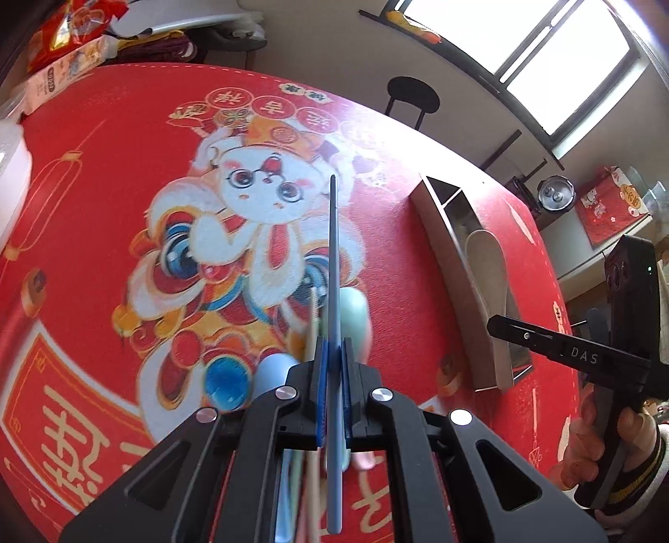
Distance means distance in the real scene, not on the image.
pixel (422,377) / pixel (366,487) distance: 5 inches.
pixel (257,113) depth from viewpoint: 12 inches.
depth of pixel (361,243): 10 inches.
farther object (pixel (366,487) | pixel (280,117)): Pixel (280,117).
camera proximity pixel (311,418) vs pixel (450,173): Pixel (311,418).
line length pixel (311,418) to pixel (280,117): 15 inches.
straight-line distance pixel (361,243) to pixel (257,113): 10 inches.
